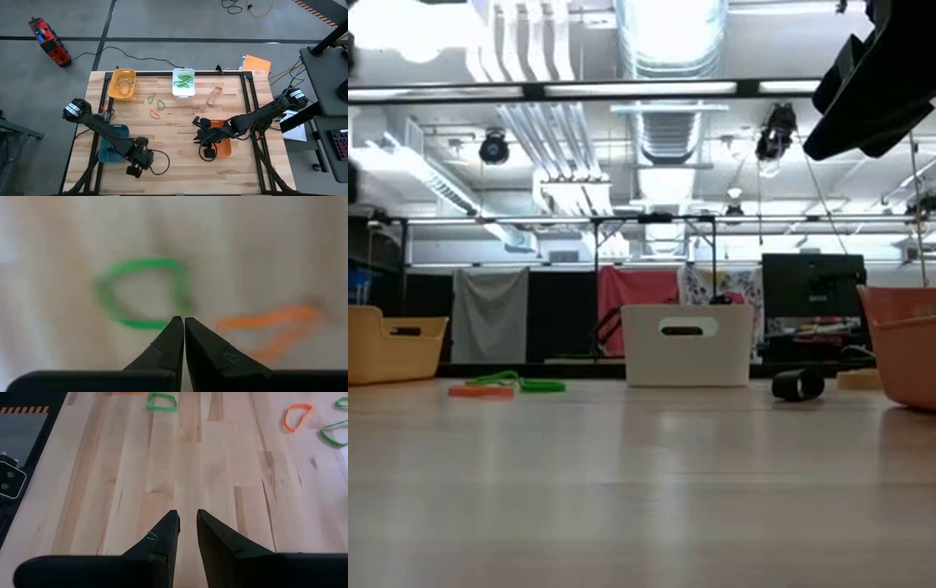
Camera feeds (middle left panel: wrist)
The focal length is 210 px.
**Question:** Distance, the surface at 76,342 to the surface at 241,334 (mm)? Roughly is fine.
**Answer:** ~117 mm

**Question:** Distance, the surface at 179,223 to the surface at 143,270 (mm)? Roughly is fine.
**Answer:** ~37 mm

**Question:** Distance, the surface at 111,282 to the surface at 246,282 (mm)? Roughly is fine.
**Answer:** ~90 mm

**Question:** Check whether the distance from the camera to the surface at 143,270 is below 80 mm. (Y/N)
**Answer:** N

